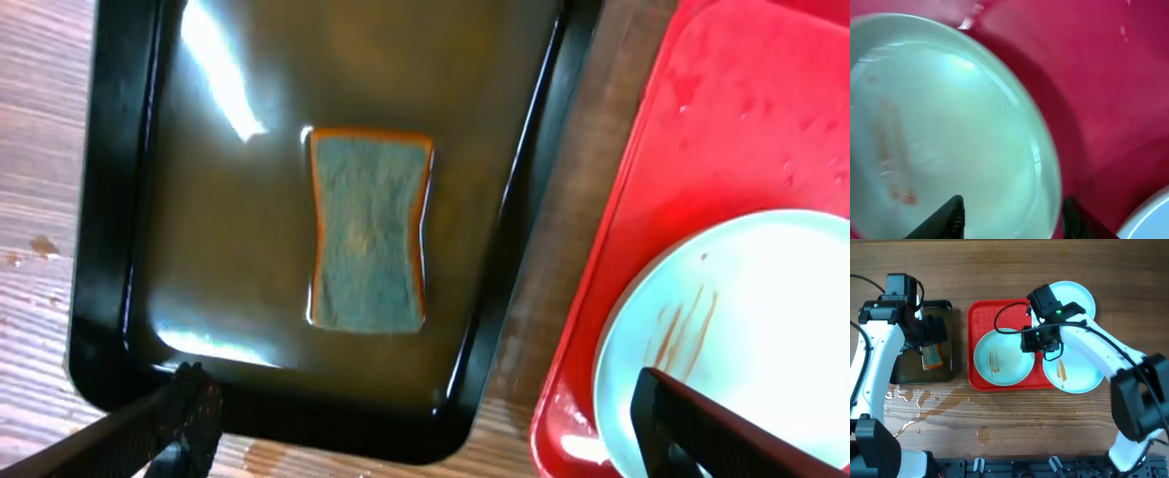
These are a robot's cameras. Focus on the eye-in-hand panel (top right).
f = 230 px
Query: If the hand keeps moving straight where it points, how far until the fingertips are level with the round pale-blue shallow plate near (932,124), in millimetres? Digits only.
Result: 67
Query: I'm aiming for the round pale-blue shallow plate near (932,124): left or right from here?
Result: left
